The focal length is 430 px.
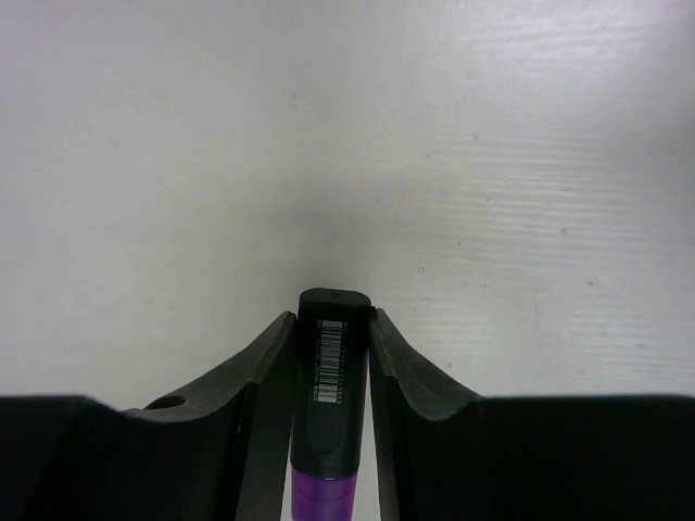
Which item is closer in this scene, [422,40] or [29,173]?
[422,40]

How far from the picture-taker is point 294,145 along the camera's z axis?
0.196m

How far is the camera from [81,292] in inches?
9.52

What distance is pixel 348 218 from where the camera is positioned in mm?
202

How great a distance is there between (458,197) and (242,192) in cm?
10.1

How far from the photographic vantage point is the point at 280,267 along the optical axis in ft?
0.708

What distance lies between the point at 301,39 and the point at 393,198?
0.078 m

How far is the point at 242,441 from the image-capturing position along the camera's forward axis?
6.8cm

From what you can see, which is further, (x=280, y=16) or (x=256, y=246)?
(x=256, y=246)

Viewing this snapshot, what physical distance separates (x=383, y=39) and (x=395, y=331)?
0.410ft

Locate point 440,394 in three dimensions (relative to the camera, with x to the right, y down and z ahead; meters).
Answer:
(0.016, 0.023, 0.076)

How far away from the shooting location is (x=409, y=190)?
193 millimetres

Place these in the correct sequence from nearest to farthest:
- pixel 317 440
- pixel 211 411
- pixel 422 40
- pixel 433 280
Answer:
pixel 211 411 < pixel 317 440 < pixel 422 40 < pixel 433 280

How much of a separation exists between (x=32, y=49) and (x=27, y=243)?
0.334 feet

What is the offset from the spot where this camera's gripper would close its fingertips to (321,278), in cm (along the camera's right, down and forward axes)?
(-0.8, -1.2, 6.4)

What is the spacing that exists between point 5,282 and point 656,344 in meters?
0.348

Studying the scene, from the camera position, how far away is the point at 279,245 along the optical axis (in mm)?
212

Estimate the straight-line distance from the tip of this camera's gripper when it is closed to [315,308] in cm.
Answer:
1.0

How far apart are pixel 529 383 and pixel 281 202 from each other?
151 mm

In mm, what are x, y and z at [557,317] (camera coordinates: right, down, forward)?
(97, 25, 199)

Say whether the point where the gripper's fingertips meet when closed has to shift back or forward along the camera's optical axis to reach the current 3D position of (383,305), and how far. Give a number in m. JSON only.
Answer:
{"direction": "forward", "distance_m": 0.063}

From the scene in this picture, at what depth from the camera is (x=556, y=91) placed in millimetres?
171

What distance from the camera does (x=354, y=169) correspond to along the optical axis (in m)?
0.195

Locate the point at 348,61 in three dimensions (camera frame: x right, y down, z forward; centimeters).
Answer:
(-0.1, -8.6, 18.1)

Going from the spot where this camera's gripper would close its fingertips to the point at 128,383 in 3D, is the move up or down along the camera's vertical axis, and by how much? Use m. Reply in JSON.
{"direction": "down", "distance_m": 0.053}

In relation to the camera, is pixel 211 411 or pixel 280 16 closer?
pixel 211 411

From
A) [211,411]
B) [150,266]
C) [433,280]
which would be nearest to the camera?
[211,411]
